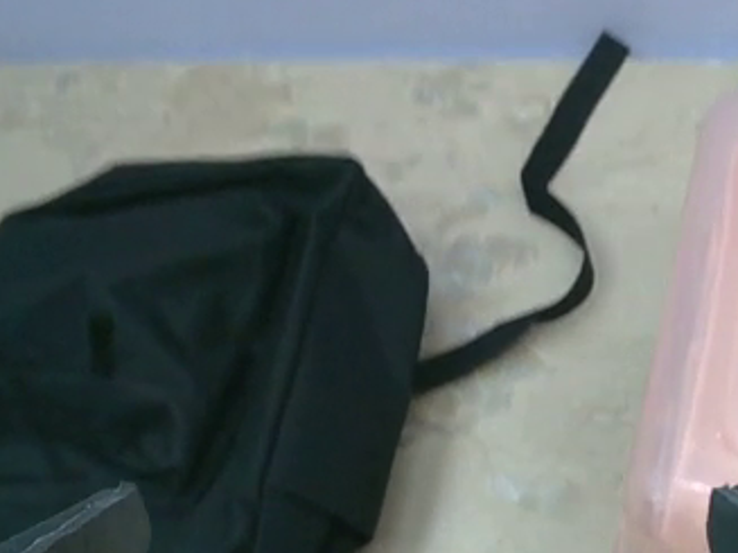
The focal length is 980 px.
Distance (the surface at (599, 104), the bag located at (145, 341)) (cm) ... 36.0
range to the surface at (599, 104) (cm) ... 68.2
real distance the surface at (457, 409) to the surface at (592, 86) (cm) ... 27.2
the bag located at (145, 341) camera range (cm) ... 51.3
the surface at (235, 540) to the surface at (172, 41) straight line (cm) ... 53.1
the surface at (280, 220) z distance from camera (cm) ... 55.6
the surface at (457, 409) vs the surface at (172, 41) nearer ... surface at (457, 409)
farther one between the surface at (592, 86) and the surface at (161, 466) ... surface at (592, 86)
